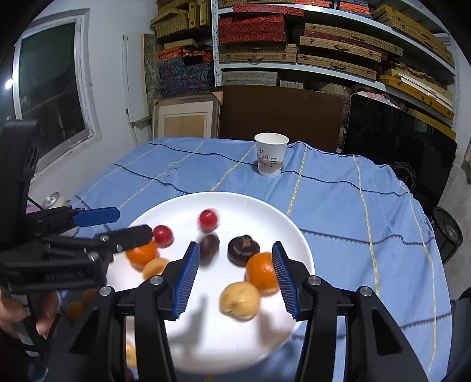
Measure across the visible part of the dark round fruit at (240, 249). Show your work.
Physical size ≈ 3.9 cm
Endpoints: (230, 260), (252, 239)
Size in the image = sqrt((252 - 230)^2 + (260 - 239)^2) = 30 px
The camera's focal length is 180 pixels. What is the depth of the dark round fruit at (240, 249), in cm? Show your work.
Depth = focal length * physical size / size in the image = 180 * 3.9 / 30 = 23.4 cm
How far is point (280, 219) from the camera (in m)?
0.249
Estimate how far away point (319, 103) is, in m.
0.937
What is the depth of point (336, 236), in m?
0.257
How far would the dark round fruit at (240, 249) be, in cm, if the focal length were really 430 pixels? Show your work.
Depth = focal length * physical size / size in the image = 430 * 3.9 / 30 = 55.9 cm
